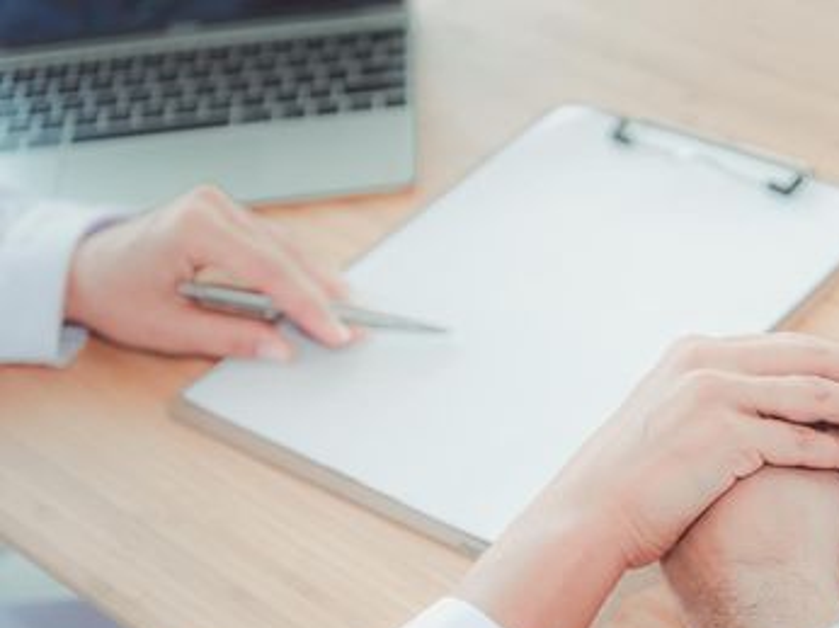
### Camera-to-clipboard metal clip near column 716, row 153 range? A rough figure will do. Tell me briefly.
About 128 centimetres.

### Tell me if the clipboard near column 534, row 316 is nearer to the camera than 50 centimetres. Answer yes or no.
no

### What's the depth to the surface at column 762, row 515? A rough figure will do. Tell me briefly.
Maybe 107 centimetres.

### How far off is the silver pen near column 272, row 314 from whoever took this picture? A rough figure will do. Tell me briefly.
Estimated at 120 centimetres.

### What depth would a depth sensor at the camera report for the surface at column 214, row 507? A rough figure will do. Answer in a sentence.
The camera is 113 centimetres from the surface at column 214, row 507.

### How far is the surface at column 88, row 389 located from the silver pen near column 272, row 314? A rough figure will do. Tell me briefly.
They're about 10 centimetres apart.

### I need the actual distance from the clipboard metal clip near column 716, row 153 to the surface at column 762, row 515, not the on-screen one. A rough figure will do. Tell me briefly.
Looks like 28 centimetres.

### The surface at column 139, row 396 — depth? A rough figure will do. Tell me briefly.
119 centimetres from the camera.

